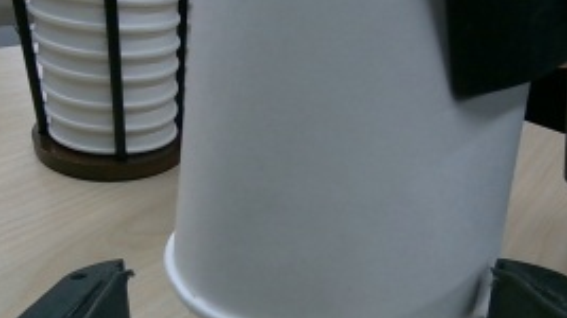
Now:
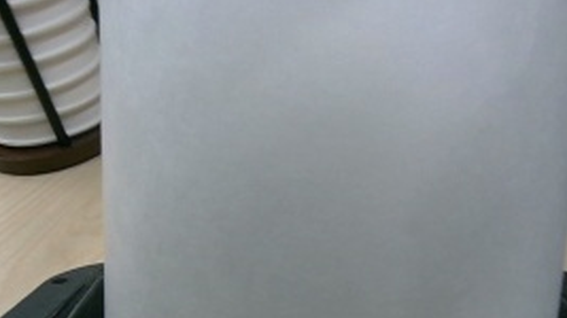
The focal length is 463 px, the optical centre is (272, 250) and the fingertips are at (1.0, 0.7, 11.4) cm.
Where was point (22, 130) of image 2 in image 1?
[85, 136]
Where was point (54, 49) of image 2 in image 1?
[142, 74]
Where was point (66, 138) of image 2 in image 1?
[125, 155]
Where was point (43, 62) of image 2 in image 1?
[129, 83]
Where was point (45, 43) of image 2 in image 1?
[136, 67]
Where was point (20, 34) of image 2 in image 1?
[118, 54]
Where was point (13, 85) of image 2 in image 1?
[93, 96]
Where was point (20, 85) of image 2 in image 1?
[99, 98]
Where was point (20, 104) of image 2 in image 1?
[92, 114]
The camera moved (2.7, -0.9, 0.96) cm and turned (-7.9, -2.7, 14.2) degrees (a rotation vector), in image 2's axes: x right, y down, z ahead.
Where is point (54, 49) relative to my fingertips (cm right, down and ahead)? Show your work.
Match in image 1: (142, 74)
Lens distortion: small
Corrected for the turn = (142, 74) rotated by (7.9, 2.7, -14.2) degrees = (109, 38)
Disparity in x = 109 - 54 = 55 px
Pixels from centre = 109 - 272 = -163 px
Depth = (focal length · move right - pixels from centre · move ahead) / disparity = (463 · 2.7 - (-163) · 0.96) / 55 = (1250.1 - (-156.48)) / 55 = 1406.58 / 55 = 25.6 cm
Right of the camera ≈ -12.2 cm
Down from the camera ≈ -11.2 cm
From the fingertips = (right, down, depth) - fingertips = (-12.2, -11.2, 25.6) - (1.0, 0.7, 11.4) = (-13.2, -11.9, 14.2) cm
Would closing now pinch that exact spot? no
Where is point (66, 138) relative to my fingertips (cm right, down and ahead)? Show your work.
Match in image 1: (125, 155)
Lens distortion: small
Corrected for the turn = (125, 155) rotated by (7.9, 2.7, -14.2) degrees = (117, 126)
Disparity in x = 117 - 66 = 51 px
Pixels from centre = 117 - 272 = -155 px
Depth = (focal length · move right - pixels from centre · move ahead) / disparity = (463 · 2.7 - (-155) · 0.96) / 51 = (1250.1 - (-148.8)) / 51 = 1398.9 / 51 = 27.4 cm
Right of the camera = (x - centre x) · depth / focal length = (66 - 272) · 27.4 / 463 = -12.2 cm
Down from the camera = (y - centre y) · depth / focal length = (138 - 250) · 27.4 / 463 = -6.6 cm
From the fingertips = (right, down, depth) - fingertips = (-12.2, -6.6, 27.4) - (1.0, 0.7, 11.4) = (-13.2, -7.3, 16.0) cm
Would closing now pinch that exact spot? no
